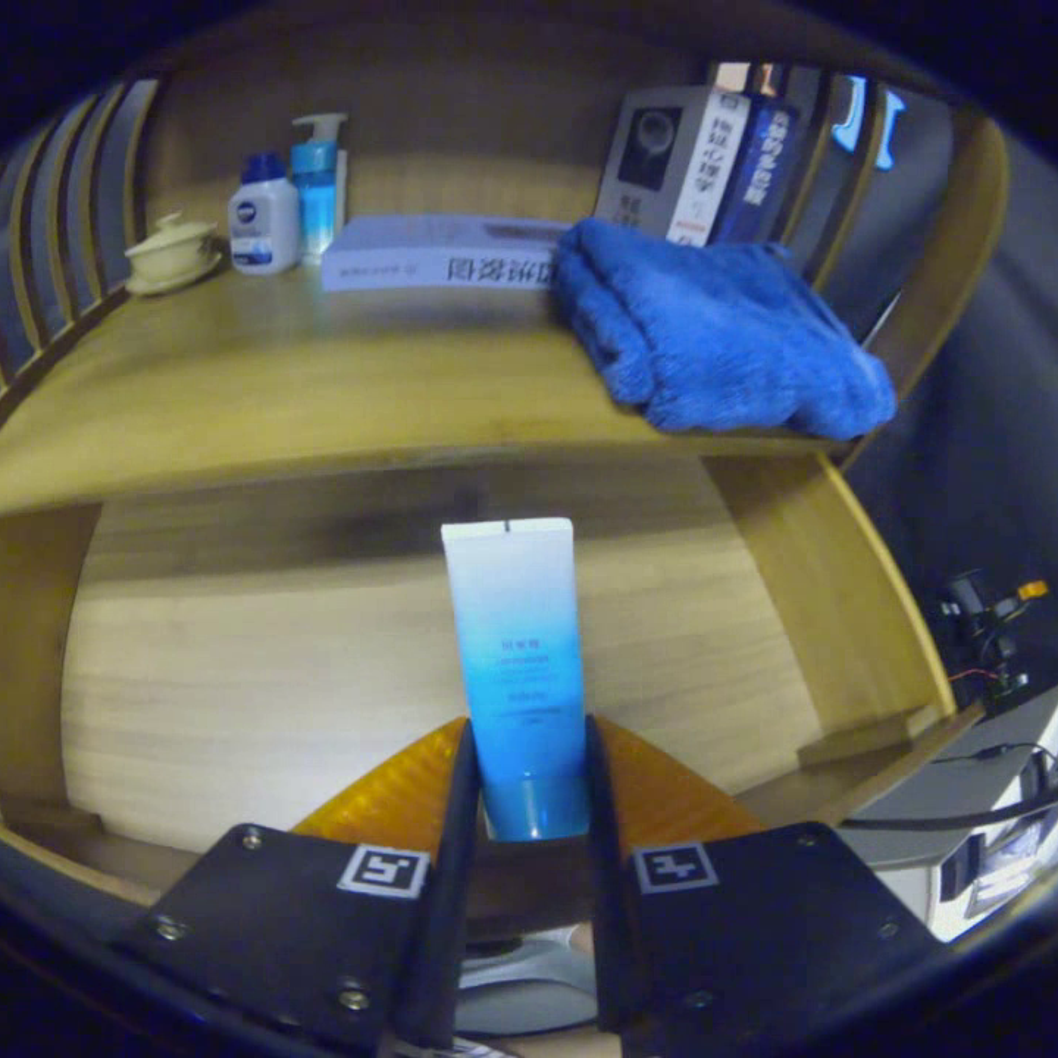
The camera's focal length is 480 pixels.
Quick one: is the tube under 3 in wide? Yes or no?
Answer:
yes
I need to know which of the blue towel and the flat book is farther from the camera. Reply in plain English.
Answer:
For the blue towel versus the flat book, the deeper object is the flat book.
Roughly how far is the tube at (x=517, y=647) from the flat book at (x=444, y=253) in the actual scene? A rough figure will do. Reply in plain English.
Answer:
The Euclidean distance from the tube to the flat book measures 11 in.
